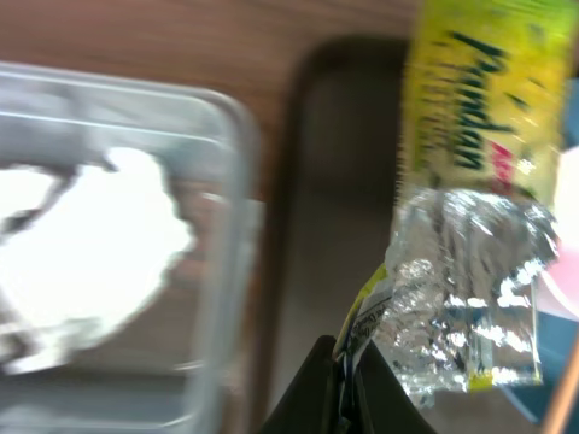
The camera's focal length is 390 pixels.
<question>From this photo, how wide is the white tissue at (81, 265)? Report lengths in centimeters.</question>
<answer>9.7 cm</answer>
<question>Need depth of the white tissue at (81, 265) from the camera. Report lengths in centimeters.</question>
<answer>19.3 cm</answer>
